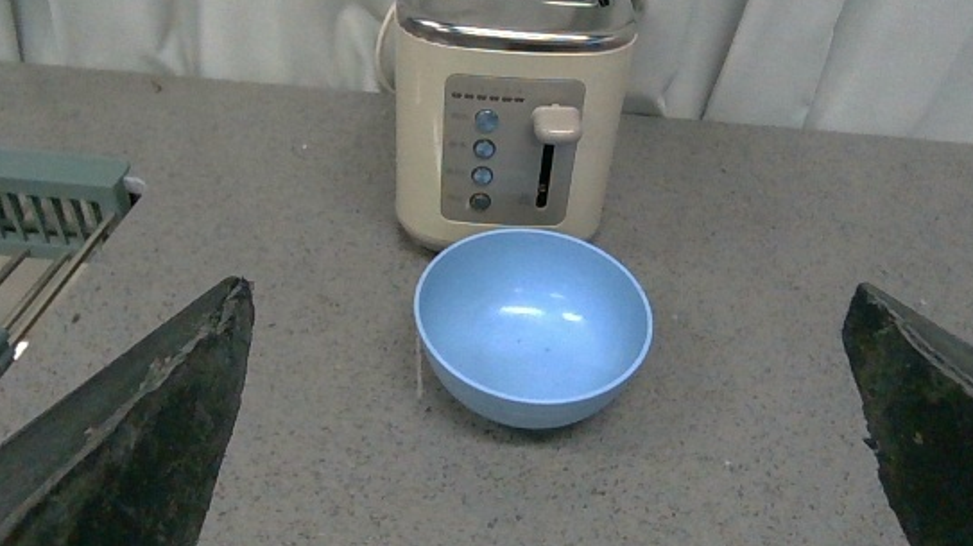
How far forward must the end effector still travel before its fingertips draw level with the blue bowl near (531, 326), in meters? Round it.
Around 0.27 meters

